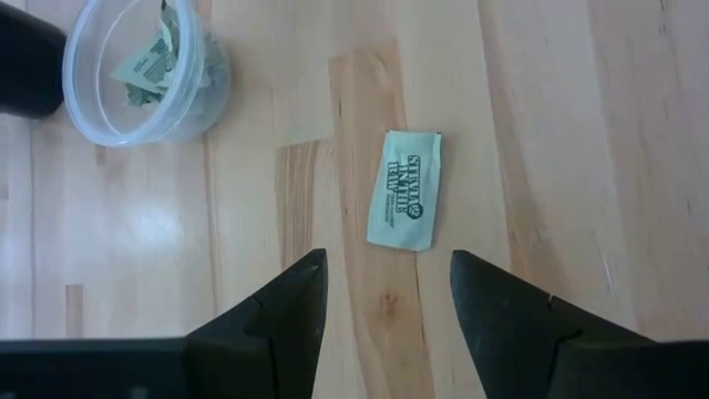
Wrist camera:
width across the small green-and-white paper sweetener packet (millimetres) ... 33
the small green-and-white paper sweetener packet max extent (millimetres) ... 61
